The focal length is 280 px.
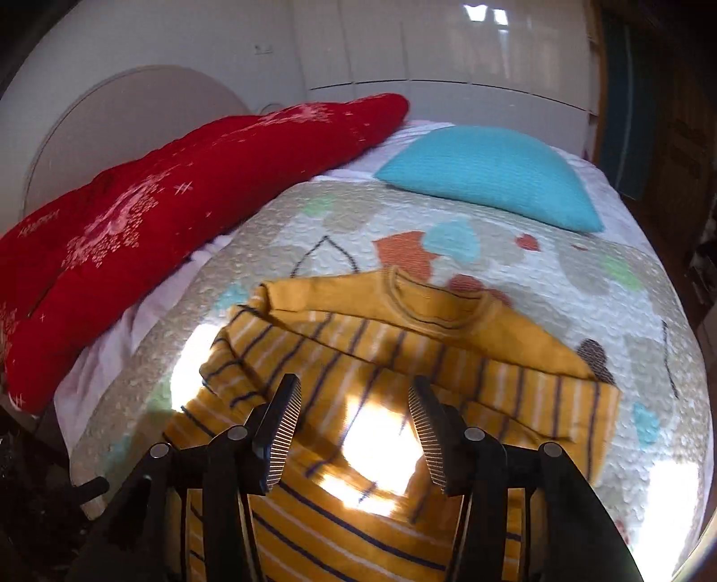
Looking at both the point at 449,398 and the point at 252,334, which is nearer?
the point at 449,398

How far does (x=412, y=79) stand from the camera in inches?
53.52

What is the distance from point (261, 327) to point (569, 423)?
316mm

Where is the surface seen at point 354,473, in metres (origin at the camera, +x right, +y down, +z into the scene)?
(0.000, 0.129, 0.188)

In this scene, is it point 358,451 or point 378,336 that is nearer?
point 358,451

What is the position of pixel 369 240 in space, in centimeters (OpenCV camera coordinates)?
(2.4, -10.6, 41.7)

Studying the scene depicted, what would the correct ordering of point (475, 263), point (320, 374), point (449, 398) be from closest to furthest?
point (449, 398)
point (320, 374)
point (475, 263)

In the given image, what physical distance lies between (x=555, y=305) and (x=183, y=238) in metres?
0.601

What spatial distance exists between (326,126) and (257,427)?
2.436 ft

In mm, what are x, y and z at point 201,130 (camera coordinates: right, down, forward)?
(-580, -677, 767)

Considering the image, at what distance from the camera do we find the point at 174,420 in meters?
0.244

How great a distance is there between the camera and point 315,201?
514mm

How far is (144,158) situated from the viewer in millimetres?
667

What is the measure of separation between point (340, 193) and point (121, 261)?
0.446 m

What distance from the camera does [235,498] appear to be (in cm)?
5.2

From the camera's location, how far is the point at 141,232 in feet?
1.204

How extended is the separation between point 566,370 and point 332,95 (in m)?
2.300

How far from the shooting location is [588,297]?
10.67 inches

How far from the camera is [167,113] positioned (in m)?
0.863

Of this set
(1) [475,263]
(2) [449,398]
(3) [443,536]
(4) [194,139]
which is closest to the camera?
(3) [443,536]

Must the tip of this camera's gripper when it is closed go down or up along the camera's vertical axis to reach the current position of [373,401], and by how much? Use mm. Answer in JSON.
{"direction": "down", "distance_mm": 41}

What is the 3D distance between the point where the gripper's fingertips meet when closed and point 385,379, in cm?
10.9

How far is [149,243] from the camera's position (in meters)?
0.379

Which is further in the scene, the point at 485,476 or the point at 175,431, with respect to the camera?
the point at 175,431

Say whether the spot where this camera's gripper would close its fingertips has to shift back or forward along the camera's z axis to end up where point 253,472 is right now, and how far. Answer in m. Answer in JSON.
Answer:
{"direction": "back", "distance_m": 0.064}

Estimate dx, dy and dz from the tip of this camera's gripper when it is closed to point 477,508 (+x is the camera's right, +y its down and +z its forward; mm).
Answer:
(29, 13, -80)

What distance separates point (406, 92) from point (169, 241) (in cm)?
187.1
